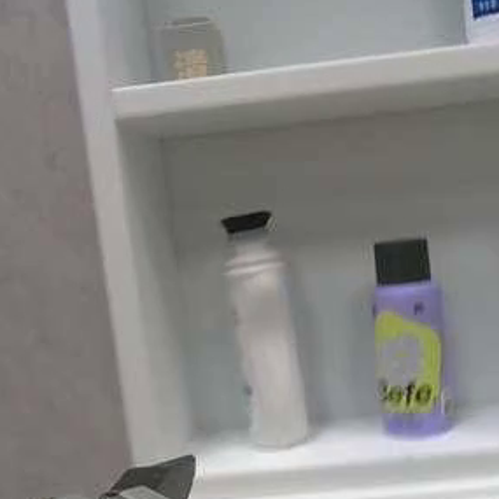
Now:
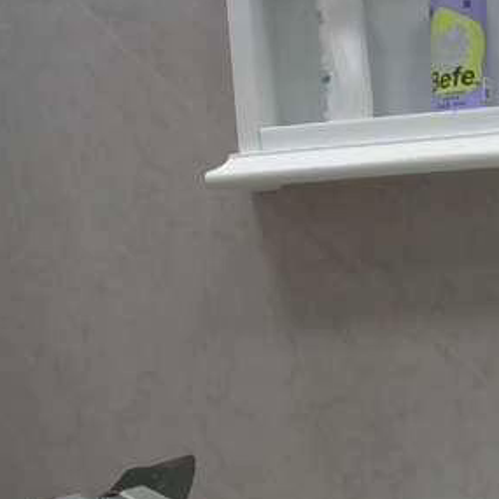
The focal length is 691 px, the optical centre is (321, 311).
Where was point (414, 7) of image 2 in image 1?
[351, 273]
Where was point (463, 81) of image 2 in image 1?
[417, 398]
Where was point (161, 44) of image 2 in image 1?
[43, 310]
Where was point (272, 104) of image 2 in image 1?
[181, 410]
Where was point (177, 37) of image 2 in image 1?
[63, 302]
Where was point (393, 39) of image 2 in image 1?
[328, 310]
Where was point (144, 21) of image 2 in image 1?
[20, 283]
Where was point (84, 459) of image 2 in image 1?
out of view
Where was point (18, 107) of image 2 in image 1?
out of view
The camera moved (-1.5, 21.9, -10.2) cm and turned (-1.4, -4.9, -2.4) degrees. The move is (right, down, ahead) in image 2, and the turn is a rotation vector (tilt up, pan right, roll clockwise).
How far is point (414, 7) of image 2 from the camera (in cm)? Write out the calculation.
In image 1: (351, 273)
Lens distortion: small
Without the rotation = (351, 273) rotated by (1.4, 4.9, 2.4) degrees = (413, 258)
Parallax in y = 258 − 7 = 251 px
Pixels from centre = 258 − 311 = -53 px
Depth = (focal length × move down − pixels from centre × move ahead) / parallax = (691 × 21.9 − (-53) × (-10.2)) / 251 = (15132.9 − 540.6) / 251 = 14592.3 / 251 = 58.1 cm
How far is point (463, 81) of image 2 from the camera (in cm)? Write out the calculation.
In image 1: (417, 398)
Lens distortion: small
Without the rotation = (417, 398) rotated by (1.4, 4.9, 2.4) degrees = (474, 387)
Parallax in y = 387 − 81 = 306 px
Pixels from centre = 387 − 311 = 76 px
Depth = (focal length × move down − pixels from centre × move ahead) / parallax = (691 × 21.9 − 76 × (-10.2)) / 306 = (15132.9 − (-775.2)) / 306 = 15908.1 / 306 = 52.0 cm
